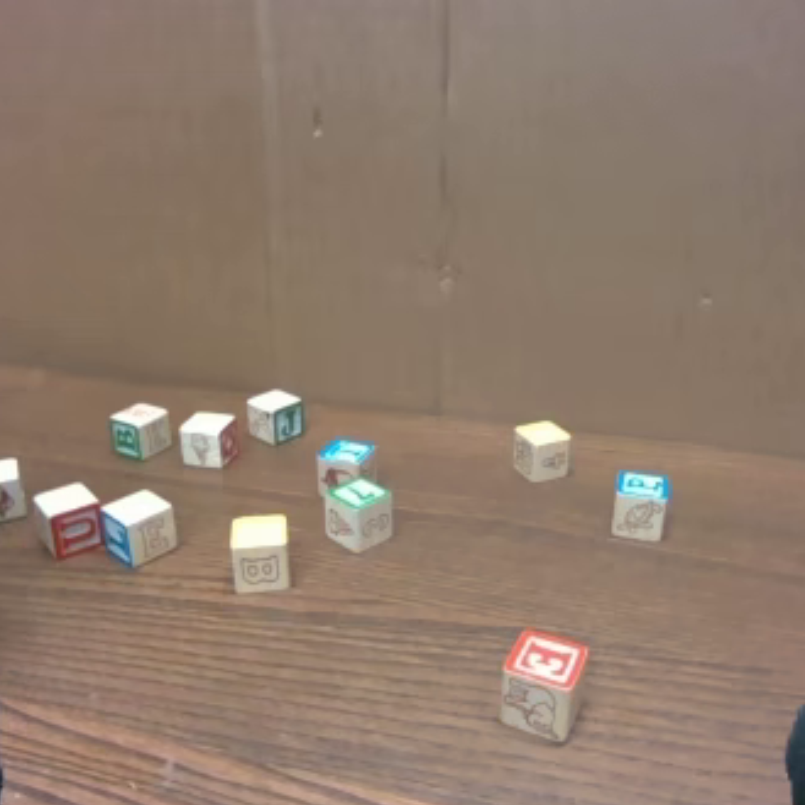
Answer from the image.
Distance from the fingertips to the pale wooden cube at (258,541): 341 mm.
